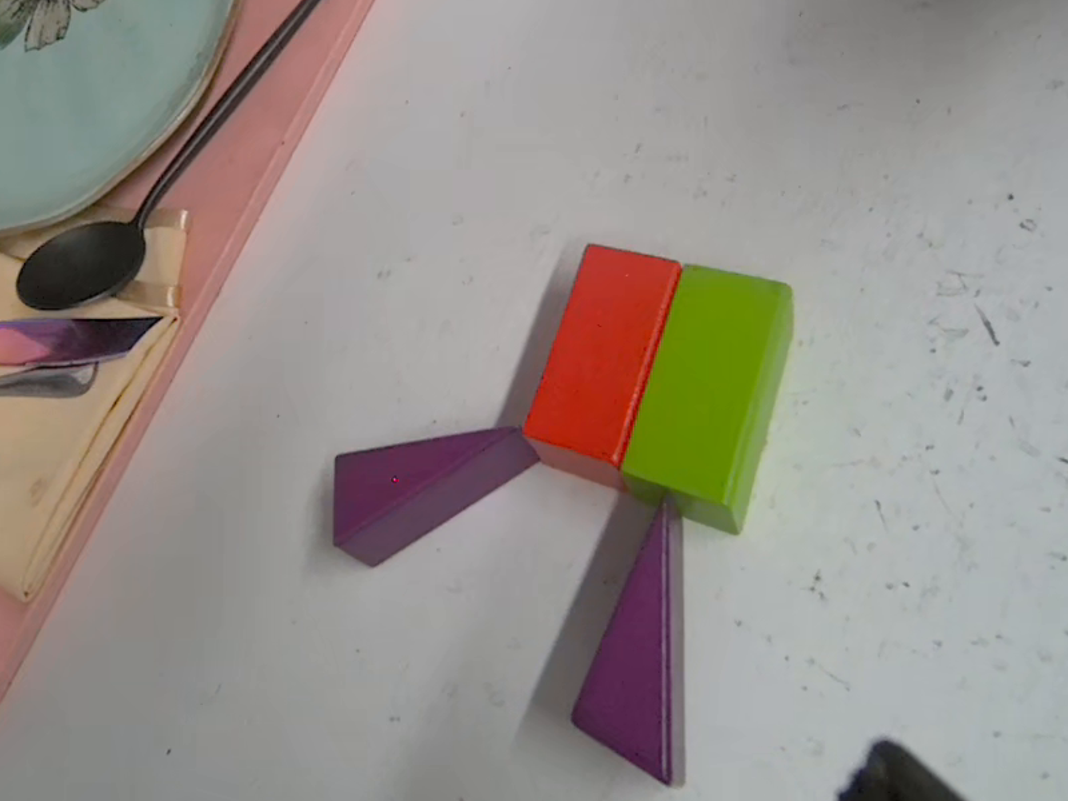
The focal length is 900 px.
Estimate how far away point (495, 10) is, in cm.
37.2
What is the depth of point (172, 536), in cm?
32.1
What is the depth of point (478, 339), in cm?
30.8
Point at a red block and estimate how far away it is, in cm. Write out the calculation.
Pixel: (584, 411)
Edges: (568, 468), (629, 252)
Apparent size = √((629 − 568)² + (468 − 252)²) = 224 px
True size ≈ 6.2 cm
Depth = focal length × true size ÷ apparent size = 900 × 6.2 ÷ 224 = 24.9 cm
